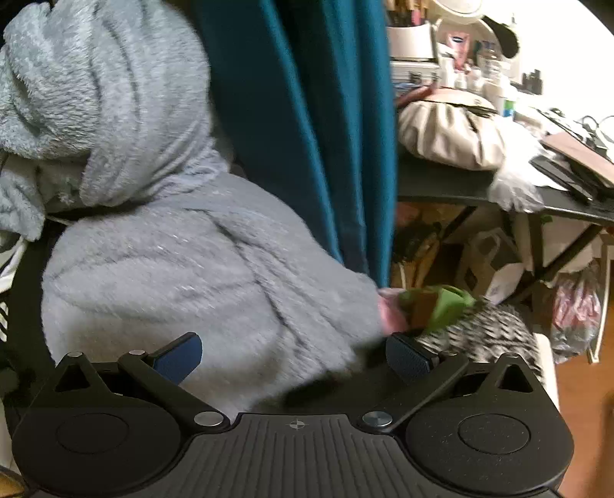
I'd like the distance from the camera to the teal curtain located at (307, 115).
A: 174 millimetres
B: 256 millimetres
B
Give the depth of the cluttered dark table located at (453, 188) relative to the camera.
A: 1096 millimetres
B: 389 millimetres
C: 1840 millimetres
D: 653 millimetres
B
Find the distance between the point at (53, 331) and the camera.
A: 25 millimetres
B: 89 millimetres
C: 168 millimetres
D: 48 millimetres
C
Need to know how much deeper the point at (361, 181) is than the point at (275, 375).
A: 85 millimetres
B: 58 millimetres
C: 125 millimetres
C
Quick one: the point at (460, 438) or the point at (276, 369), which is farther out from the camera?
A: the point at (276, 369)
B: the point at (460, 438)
A
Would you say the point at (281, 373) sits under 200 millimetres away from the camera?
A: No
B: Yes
A
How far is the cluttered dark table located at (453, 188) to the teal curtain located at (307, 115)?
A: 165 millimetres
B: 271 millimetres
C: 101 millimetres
B
